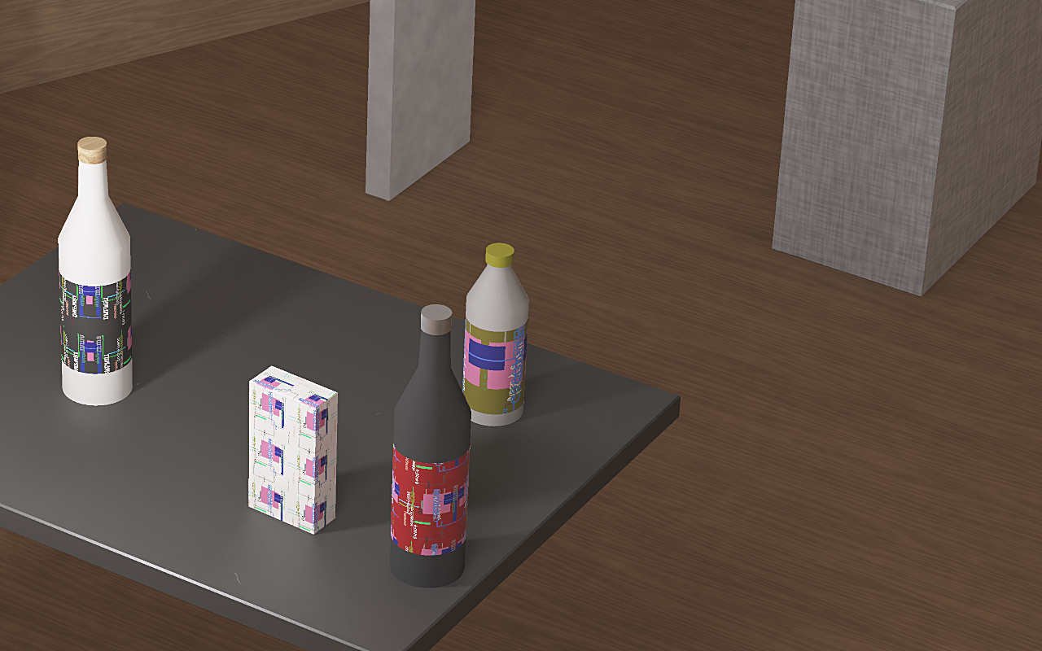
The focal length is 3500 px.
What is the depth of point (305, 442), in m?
3.539
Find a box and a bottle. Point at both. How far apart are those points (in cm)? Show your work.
Box: pixel (292, 449), depth ≈ 355.4 cm
Bottle: pixel (431, 464), depth ≈ 344.2 cm
Difference in the image plane ≈ 14.4 cm
Depth difference = 355.4 - 344.2 = 11.2 cm
Distance = √(difference in the image plane² + depth difference²) = √(14.4² + 11.2²) = 18.2 cm
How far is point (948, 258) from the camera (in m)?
5.616
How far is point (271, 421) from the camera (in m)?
3.555
